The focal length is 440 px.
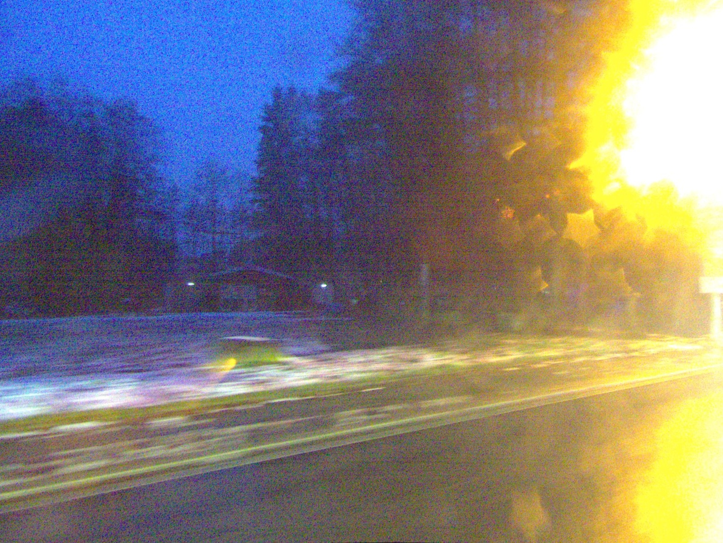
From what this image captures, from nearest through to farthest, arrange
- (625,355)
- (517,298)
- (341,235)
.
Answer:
(625,355) → (517,298) → (341,235)

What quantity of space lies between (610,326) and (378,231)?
1245cm

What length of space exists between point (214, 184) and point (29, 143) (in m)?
18.0

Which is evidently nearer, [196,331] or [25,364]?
[25,364]

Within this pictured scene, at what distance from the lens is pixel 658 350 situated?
9.30 meters

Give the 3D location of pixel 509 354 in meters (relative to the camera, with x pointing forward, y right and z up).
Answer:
(7.95, 2.70, -1.46)

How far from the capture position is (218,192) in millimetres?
49328

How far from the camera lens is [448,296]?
33.7m

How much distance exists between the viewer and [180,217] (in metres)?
50.5

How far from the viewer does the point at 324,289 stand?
4206 centimetres

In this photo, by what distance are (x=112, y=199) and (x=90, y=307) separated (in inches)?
361

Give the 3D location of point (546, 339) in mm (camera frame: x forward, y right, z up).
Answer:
(9569, 4085, -1441)

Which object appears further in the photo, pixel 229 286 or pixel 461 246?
pixel 229 286

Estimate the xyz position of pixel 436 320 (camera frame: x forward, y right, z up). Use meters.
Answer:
(18.86, 3.25, -2.00)

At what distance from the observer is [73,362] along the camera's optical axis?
9.27 m

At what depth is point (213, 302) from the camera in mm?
37003

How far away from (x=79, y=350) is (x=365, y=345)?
645 cm

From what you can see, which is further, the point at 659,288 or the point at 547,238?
the point at 659,288

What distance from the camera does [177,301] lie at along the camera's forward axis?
36.4 meters

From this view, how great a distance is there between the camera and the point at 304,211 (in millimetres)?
46232

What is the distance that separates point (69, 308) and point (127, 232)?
45.6 feet

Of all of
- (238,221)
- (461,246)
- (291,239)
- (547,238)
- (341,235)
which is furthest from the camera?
(238,221)

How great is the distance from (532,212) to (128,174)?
33.2m
